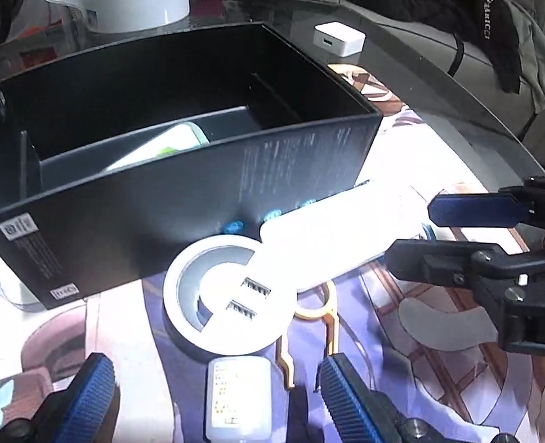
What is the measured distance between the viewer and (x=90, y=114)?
0.628 ft

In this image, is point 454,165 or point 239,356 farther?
point 454,165

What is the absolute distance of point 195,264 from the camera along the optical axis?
0.15 metres

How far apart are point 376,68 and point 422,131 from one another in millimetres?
121

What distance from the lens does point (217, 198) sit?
0.463 feet

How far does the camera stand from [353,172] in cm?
17.9

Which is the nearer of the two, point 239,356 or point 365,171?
point 239,356

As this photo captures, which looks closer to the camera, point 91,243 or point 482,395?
point 91,243

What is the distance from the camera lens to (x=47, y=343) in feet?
0.43

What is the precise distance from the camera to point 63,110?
17.8 centimetres

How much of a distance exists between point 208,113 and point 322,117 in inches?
3.62

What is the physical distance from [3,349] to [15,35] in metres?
1.23

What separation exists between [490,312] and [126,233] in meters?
0.14

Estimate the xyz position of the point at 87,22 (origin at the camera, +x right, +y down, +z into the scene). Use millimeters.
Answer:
(-227, -274, 355)

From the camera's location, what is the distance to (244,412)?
115mm

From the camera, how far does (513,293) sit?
0.09 meters

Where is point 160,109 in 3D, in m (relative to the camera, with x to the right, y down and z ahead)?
(-0.073, -0.078, 0.218)

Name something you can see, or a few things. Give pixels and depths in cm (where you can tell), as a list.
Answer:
- black box [174, 195]: 12.7 cm
- green-and-white case [158, 147]
- small white charger cube [338, 38]: 35.7 cm
- white power bank [338, 234]: 17.4 cm
- round silver USB socket [227, 298]: 14.4 cm
